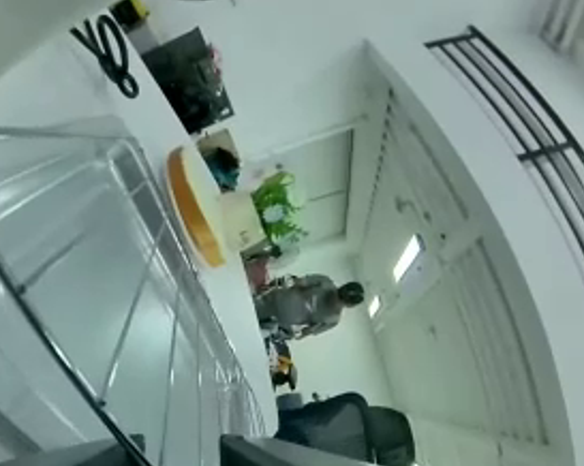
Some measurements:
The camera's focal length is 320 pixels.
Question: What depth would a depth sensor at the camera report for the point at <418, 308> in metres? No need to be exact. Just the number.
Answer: 4.7

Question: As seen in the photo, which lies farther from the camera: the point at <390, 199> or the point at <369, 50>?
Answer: point at <390, 199>

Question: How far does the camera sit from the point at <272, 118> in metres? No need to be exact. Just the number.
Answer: 3.7

